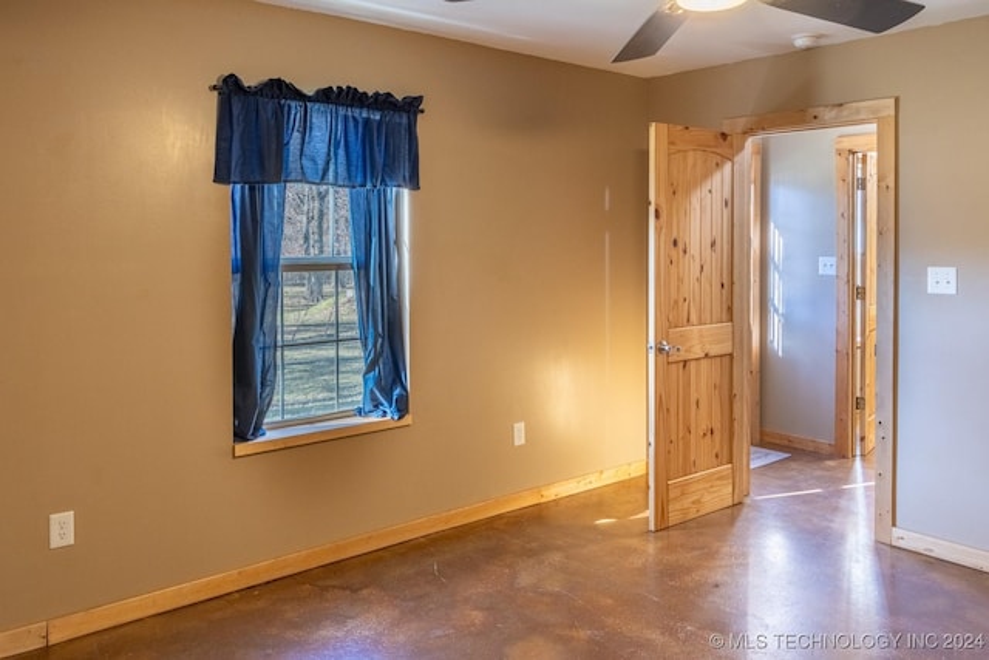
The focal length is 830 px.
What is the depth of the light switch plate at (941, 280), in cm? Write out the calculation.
Endpoints: (926, 280), (957, 280)
Physical size ≈ 13.4 cm
Size in pixels = 957 − 926 = 31 px
Distance = focal length × physical size / size in pixels = 830 × 13.4 / 31 = 358.8 cm
